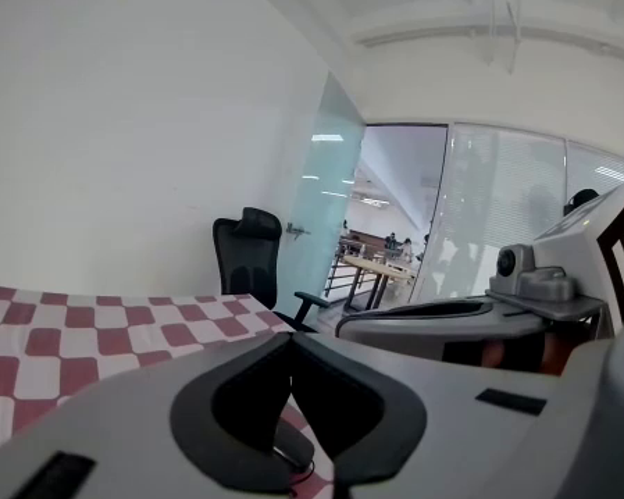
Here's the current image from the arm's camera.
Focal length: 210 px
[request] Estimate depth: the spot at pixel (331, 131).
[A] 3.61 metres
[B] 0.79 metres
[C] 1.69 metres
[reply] C
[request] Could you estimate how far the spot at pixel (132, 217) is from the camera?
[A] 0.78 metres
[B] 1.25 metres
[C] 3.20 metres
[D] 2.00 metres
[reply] A
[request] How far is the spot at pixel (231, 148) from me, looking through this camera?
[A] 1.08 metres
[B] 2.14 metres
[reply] A
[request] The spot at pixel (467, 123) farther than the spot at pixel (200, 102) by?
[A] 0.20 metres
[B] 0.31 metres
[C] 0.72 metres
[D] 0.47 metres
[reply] C
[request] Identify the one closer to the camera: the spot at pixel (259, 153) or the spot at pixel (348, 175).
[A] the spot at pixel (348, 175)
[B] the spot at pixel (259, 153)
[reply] B
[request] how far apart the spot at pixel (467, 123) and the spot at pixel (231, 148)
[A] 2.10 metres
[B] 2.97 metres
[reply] A
